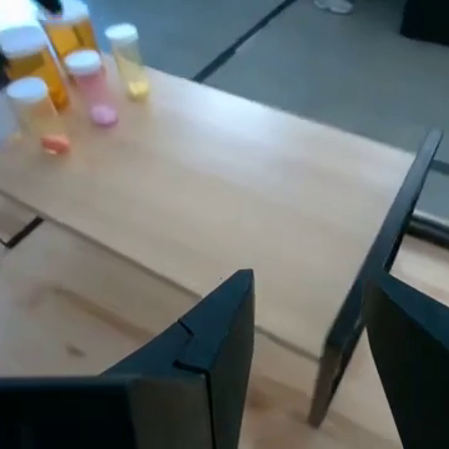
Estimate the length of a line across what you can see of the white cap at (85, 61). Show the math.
Physical size ≈ 2.7 cm
Endpoints: (67, 66), (100, 58)
Size in pixels = √((100 - 67)² + (66 - 58)²) = 34 px
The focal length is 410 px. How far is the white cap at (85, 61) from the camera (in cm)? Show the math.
Distance = focal length × physical size / size in pixels = 410 × 2.7 / 34 = 32.6 cm
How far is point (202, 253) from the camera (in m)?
0.28
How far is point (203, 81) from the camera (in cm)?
216.4
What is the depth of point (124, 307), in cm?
41.0
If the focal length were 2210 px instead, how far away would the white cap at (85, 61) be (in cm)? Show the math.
Distance = focal length × physical size / size in pixels = 2210 × 2.7 / 34 = 175.5 cm
